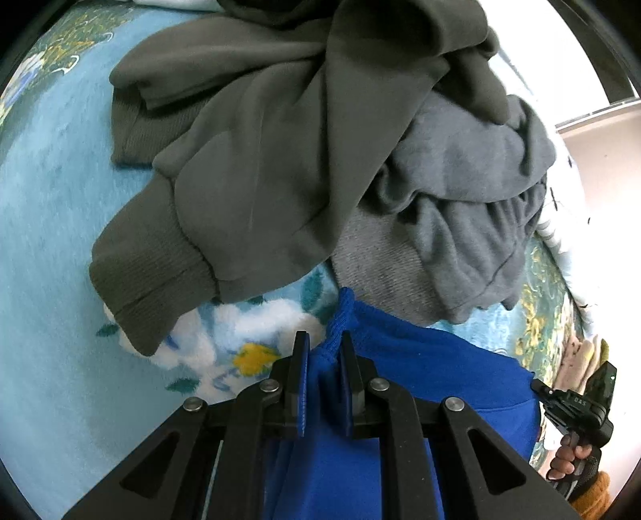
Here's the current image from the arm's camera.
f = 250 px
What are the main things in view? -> Crumpled garments, a floral blanket, black grippers and a person's hand
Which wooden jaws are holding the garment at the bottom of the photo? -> The jaws at the bottom of the photo are black, and they don't look wooden.
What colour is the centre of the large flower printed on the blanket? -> The centre of the flower is yellow.
Depth of the olive-green sweatshirt at (261, 159) from the viewer in centimeters? -> roughly 10.2 cm
